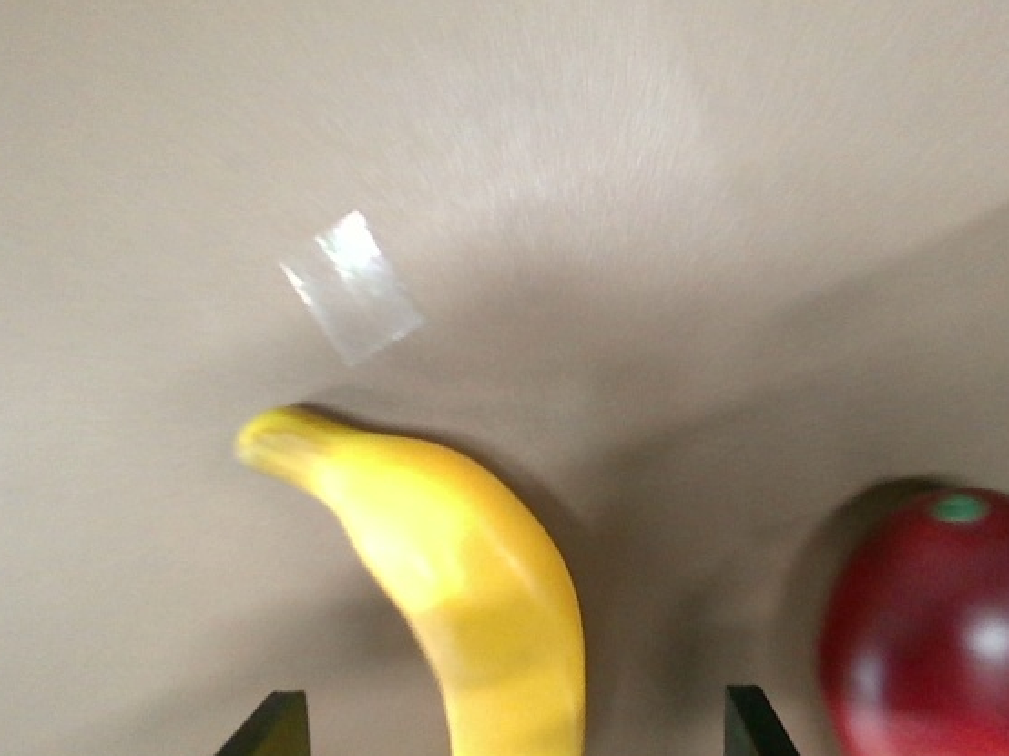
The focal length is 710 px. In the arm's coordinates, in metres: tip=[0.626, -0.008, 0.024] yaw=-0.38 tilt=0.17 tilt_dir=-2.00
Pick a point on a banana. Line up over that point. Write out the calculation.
Banana: at (474, 603)
Where the gripper would land: (520, 704)
Error right in the image ≈ -0.010 m
Error up in the image ≈ 0.025 m
Image right, in the arm's axes = (cos(yaw), sin(yaw)) = (cos(-0.38), sin(-0.38)) = (0.929, -0.371)
Image up, in the arm's axes = (-sin(yaw), cos(yaw)) = (0.371, 0.929)
Move = error right × image right + error up × image up = -0.010 × (0.929, -0.371) + 0.025 × (0.371, 0.929) = (0.000, 0.027) m
Goal = tip + move = (0.626, -0.008) + (0.000, 0.027) = (0.626, 0.019) m
Length of the move = √(0.000² + 0.027²) = 0.027 m
Lined up already (within 0.02 m)? 0.027 ≥ 0.02, so no
